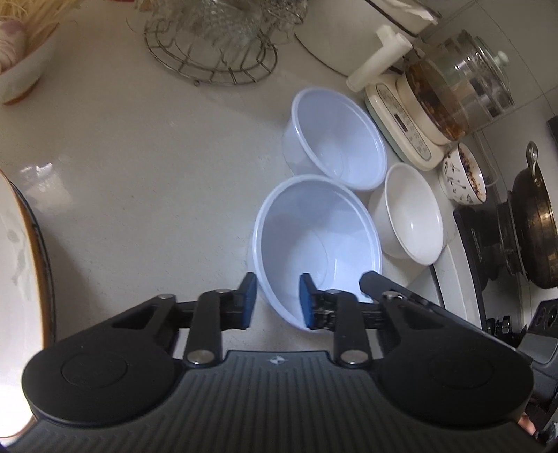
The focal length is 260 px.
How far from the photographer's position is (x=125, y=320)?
2.86 inches

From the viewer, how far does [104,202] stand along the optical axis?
0.161 m

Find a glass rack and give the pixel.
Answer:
(213, 38)

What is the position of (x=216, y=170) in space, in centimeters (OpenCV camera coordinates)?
(-5.2, -4.1, 21.3)

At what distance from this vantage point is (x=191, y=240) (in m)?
0.187

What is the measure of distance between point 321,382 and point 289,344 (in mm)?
162

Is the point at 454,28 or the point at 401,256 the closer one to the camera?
the point at 401,256

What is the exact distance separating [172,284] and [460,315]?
0.466m

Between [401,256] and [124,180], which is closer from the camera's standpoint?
[124,180]

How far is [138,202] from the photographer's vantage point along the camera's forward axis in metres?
0.175

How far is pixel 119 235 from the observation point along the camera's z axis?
0.530ft

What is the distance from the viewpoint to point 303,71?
12.37 inches

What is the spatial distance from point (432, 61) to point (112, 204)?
0.448 m

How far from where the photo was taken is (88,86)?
172mm

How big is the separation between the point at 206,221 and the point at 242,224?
1.17 inches

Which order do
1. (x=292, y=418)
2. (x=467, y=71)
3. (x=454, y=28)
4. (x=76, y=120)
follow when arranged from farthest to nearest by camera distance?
(x=454, y=28) > (x=467, y=71) > (x=76, y=120) > (x=292, y=418)

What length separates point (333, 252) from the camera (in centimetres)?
23.1

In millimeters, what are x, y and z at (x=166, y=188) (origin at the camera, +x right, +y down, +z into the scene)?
(-87, -23, 188)

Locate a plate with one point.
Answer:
(21, 265)
